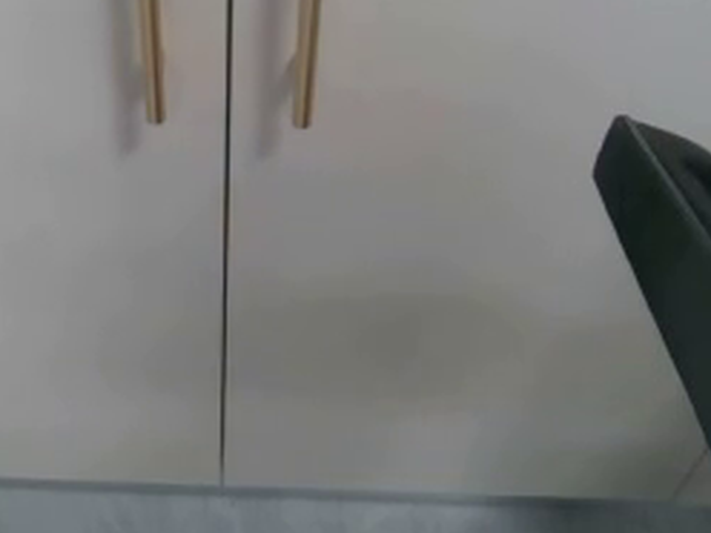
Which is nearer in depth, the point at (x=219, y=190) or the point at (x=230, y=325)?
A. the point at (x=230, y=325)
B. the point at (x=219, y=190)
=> B
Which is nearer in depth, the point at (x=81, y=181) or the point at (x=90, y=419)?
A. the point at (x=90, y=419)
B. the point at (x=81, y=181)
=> B
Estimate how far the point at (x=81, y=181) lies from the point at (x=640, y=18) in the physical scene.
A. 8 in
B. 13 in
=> B
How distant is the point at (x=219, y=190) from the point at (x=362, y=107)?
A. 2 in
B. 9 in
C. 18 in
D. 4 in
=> D
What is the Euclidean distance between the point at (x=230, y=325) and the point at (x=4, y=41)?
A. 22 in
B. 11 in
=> B
